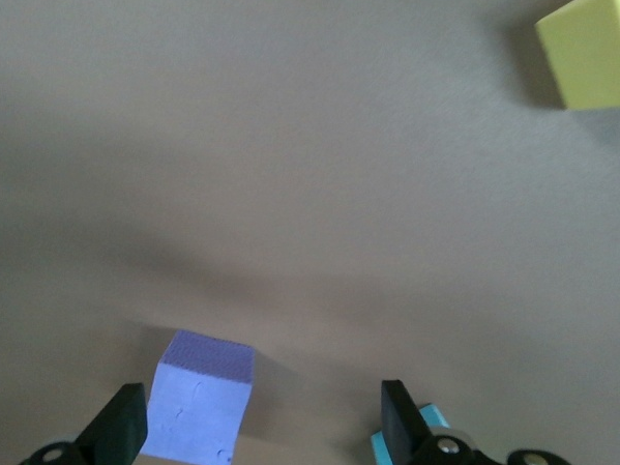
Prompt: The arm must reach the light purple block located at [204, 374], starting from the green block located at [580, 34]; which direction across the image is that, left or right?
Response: left

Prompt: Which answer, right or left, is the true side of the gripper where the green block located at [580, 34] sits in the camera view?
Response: right

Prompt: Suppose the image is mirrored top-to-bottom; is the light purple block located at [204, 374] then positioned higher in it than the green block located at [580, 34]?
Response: yes

